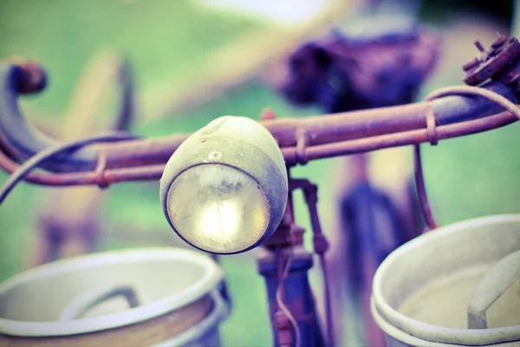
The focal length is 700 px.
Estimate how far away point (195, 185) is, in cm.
47.5
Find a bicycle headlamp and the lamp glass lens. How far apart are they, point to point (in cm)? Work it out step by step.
Bicycle headlamp: pixel (226, 186), depth ≈ 47.1 cm
Lamp glass lens: pixel (217, 208), depth ≈ 47.8 cm
Difference across the image ≈ 1.7 cm
Depth difference = 47.8 − 47.1 = 0.7 cm
Distance = √(difference across the image² + depth difference²) = √(1.7² + 0.7²) = 1.8 cm
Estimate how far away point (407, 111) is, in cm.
60.0
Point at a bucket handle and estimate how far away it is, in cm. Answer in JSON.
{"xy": [97, 299], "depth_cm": 70.1}
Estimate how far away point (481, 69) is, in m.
0.59
